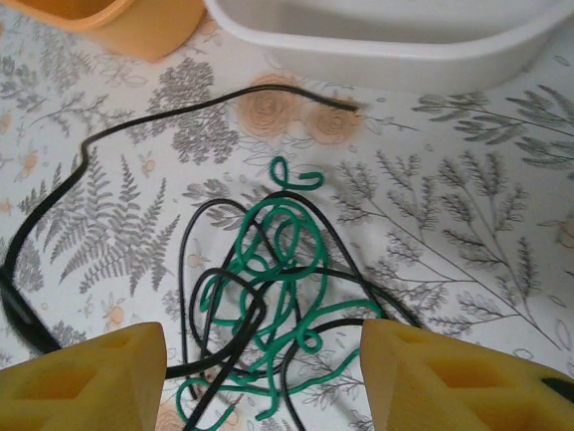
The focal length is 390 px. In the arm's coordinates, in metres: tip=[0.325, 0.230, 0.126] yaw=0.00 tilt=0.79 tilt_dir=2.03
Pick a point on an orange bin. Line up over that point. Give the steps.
Orange bin: at (132, 2)
Going straight down, the gripper lands at: (351, 313)
Error right in the picture: about -0.091 m
Error up in the picture: about 0.162 m
Picture right, in the arm's axes = (cos(yaw), sin(yaw)) = (cos(0.00), sin(0.00)) = (1.000, 0.000)
Picture up, in the arm's axes = (-sin(yaw), cos(yaw)) = (0.000, 1.000)
Move = error right * picture right + error up * picture up = -0.091 * (1.000, 0.000) + 0.162 * (0.000, 1.000) = (-0.091, 0.162) m
Goal = tip + move = (0.325, 0.230) + (-0.091, 0.162) = (0.234, 0.392) m
Length of the move = sqrt((-0.091)^2 + 0.162^2) = 0.186 m
Already lined up (within 0.02 m)? 0.186 >= 0.02, so no
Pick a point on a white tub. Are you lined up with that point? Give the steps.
White tub: at (447, 23)
Going straight down, the gripper lands at: (351, 313)
Error right in the picture: about 0.060 m
Error up in the picture: about 0.140 m
Picture right, in the arm's axes = (cos(yaw), sin(yaw)) = (cos(0.00), sin(0.00)) = (1.000, 0.000)
Picture up, in the arm's axes = (-sin(yaw), cos(yaw)) = (0.000, 1.000)
Move = error right * picture right + error up * picture up = 0.060 * (1.000, 0.000) + 0.140 * (0.000, 1.000) = (0.060, 0.140) m
Goal = tip + move = (0.325, 0.230) + (0.060, 0.140) = (0.385, 0.370) m
Length of the move = sqrt(0.060^2 + 0.140^2) = 0.152 m
Lined up (within 0.02 m)? 0.152 >= 0.02, so no
